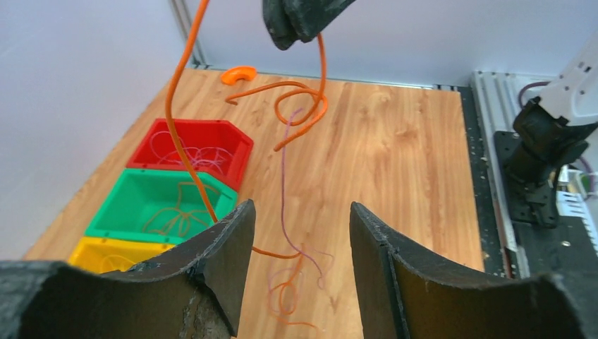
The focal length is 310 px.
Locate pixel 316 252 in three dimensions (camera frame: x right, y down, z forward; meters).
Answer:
(0.018, 0.122, 0.466)

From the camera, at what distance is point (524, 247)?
0.449 metres

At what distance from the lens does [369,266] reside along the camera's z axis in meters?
0.105

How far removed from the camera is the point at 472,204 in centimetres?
50.3

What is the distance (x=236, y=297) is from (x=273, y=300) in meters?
0.345

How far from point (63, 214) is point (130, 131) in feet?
0.701

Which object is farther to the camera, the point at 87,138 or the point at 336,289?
the point at 87,138

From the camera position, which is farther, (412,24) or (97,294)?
(412,24)

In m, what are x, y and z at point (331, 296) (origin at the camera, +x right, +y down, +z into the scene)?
(0.038, 0.173, 0.424)

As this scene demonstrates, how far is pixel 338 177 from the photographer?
0.554 metres

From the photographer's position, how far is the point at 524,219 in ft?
1.538

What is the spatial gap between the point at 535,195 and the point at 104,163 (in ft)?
2.583

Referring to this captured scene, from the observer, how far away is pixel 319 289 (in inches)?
16.91

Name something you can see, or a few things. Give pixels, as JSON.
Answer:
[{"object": "thin orange cable", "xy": [169, 106]}]

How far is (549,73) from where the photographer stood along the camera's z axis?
27.22 inches

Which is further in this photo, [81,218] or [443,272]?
[81,218]

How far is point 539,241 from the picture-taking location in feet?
1.481

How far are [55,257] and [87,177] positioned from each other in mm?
162
